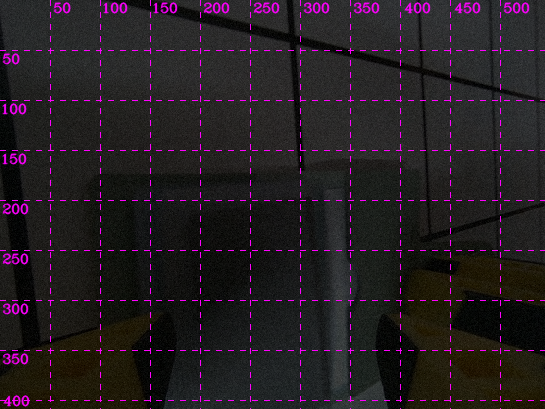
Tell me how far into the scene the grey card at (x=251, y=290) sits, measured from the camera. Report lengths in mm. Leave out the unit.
119
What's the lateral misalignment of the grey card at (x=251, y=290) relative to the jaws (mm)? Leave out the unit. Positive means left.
8
